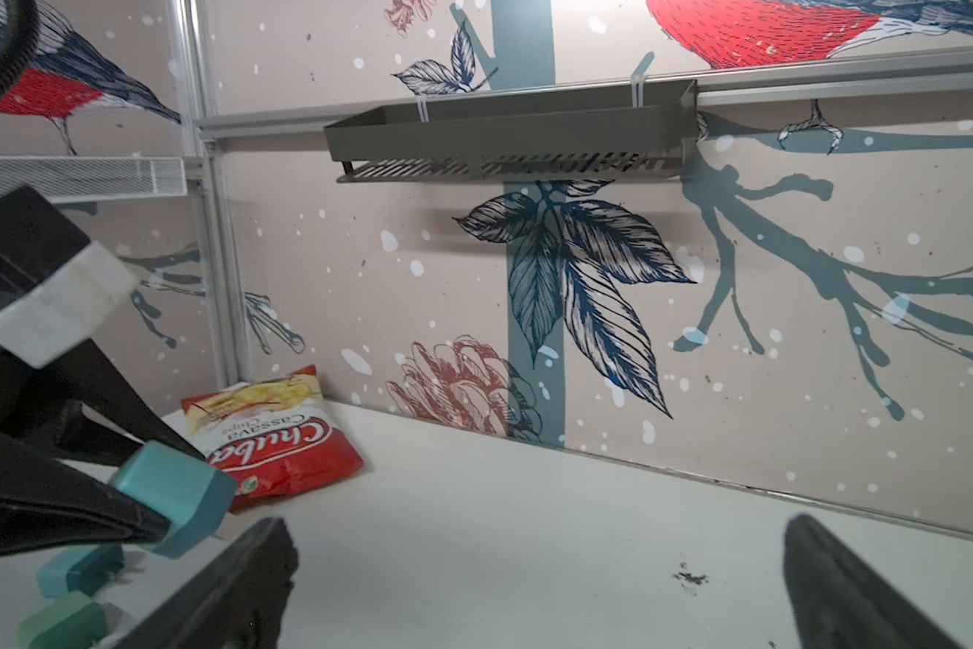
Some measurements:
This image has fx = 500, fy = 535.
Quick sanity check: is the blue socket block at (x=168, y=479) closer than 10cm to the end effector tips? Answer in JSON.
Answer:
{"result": false}
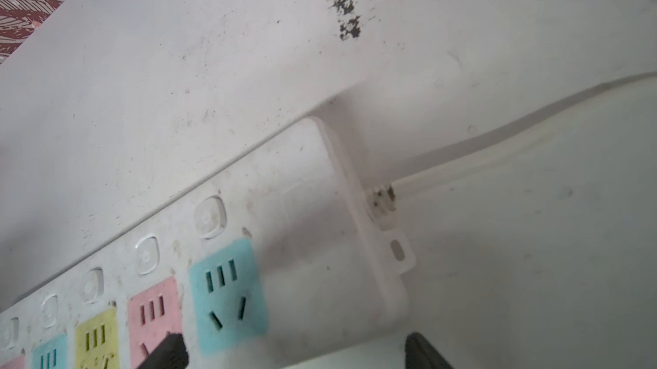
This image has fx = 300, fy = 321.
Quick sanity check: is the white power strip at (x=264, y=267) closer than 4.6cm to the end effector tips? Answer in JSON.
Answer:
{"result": true}
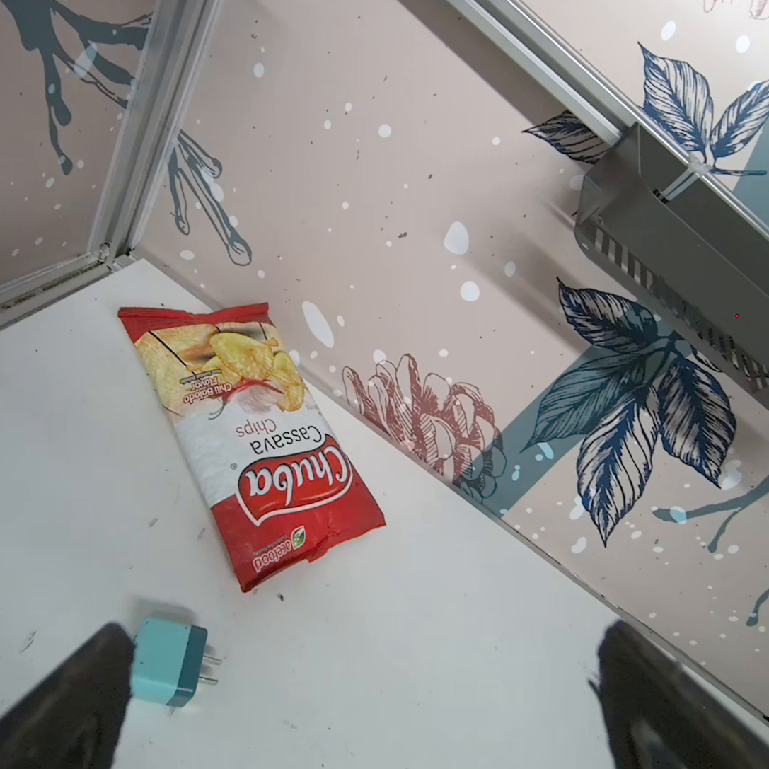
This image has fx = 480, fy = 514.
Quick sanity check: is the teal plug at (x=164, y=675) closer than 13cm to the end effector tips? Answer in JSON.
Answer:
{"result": false}
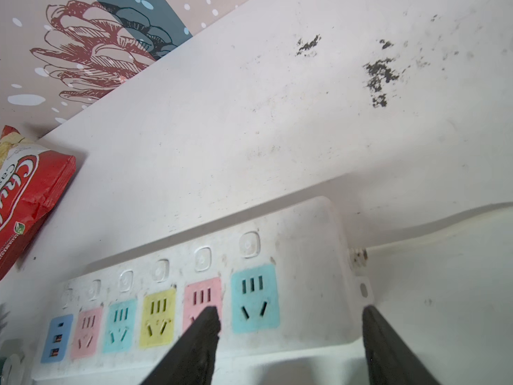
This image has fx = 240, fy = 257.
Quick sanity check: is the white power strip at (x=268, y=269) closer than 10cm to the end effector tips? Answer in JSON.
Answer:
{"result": true}
